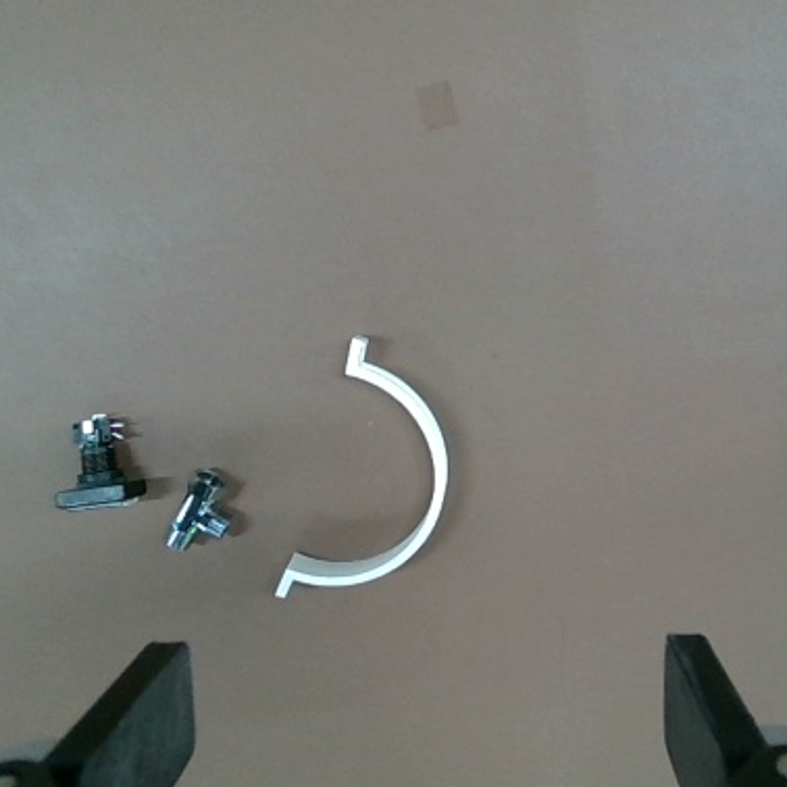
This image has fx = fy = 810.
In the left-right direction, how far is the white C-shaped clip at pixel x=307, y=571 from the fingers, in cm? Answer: 11.6 left
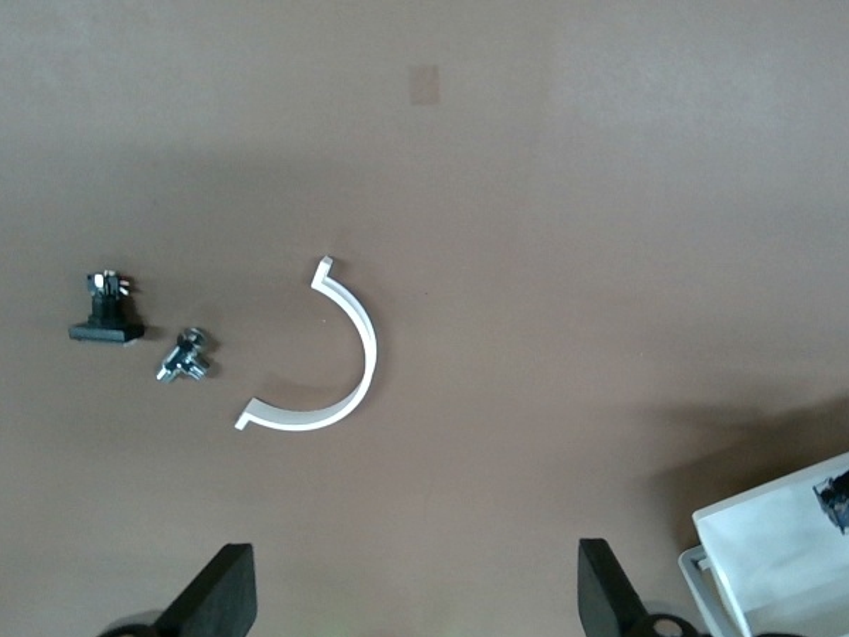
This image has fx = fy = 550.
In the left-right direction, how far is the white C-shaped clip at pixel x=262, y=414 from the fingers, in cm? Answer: 18.0 left
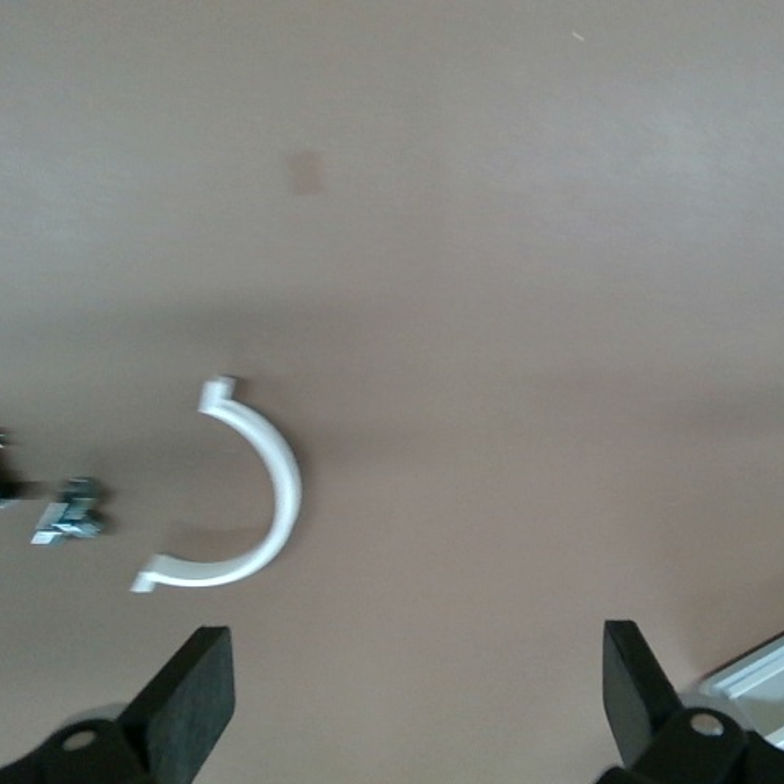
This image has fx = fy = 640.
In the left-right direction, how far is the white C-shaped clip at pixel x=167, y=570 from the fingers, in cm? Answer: 23.4 left
